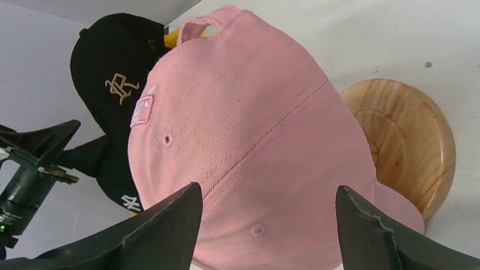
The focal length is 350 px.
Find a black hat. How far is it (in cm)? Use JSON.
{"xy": [116, 52], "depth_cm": 54.5}
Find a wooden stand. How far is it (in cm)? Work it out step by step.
Pixel: (404, 126)
Edges: (381, 79), (438, 207)
Size in the image = sqrt((438 - 381)**2 + (207 - 79)**2) = 140 px
Real size ~ 12.8 cm
Depth = focal length * real size / size in the image = 350 * 12.8 / 140 = 32.0 cm
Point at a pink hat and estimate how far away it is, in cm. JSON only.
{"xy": [240, 116], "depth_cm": 17.3}
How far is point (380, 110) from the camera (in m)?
0.33
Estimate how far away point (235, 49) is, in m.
0.19
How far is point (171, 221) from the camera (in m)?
0.11
